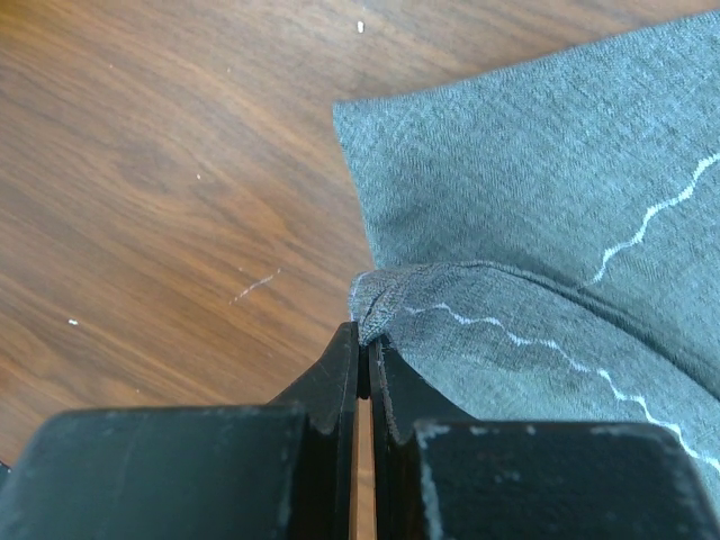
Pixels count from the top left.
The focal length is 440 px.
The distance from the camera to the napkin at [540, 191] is 18.2 centimetres.
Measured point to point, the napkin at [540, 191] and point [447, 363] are 8.8 centimetres apart.
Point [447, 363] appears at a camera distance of 20.9 centimetres.
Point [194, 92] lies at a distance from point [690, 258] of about 23.7 centimetres.
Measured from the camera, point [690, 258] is 17.6 centimetres away.
